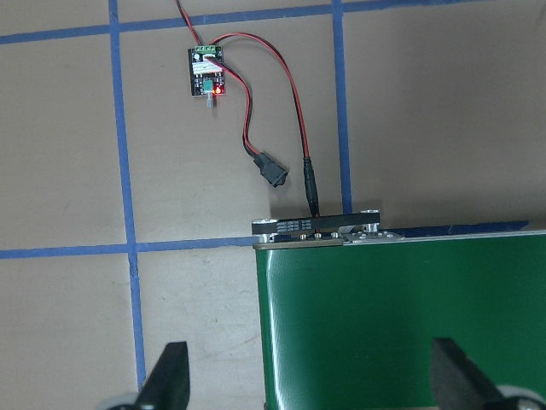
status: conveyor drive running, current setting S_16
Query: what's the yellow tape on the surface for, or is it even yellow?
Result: it's not yellow, it's blue
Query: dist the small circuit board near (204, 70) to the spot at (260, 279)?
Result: Around 22.4 cm, point to point.
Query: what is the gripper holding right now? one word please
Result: nothing
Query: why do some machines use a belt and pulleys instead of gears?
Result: belts can carry motion between shafts that are far apart, and they run quietly and cushion shocks.
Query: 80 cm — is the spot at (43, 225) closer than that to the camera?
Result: yes
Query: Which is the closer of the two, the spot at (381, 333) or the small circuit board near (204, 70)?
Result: That would be the spot at (381, 333).
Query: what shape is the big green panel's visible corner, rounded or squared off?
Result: roughly squared off
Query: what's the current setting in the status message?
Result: it's S_16
